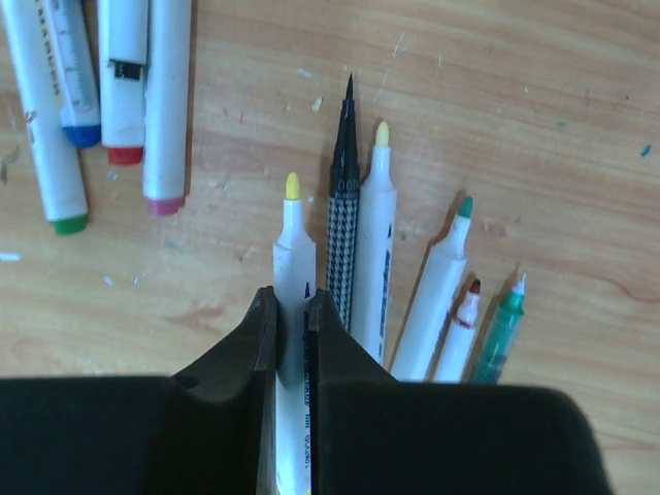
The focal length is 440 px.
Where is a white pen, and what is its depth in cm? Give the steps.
Position in the image: (377, 198)
Endpoints: (355, 240), (391, 243)
Apparent span = sqrt((391 - 355)^2 + (243 - 240)^2) = 36 px
Real span ≈ 1.2 cm
Distance = focal length * real span / apparent span = 440 * 1.2 / 36 = 14.7 cm
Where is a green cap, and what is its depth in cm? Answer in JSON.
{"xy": [68, 226], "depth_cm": 15.1}
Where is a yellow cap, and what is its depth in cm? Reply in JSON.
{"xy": [293, 183], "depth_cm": 14.0}
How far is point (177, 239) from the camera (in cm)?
15.9
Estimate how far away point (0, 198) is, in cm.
15.7
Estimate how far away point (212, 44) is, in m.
0.138
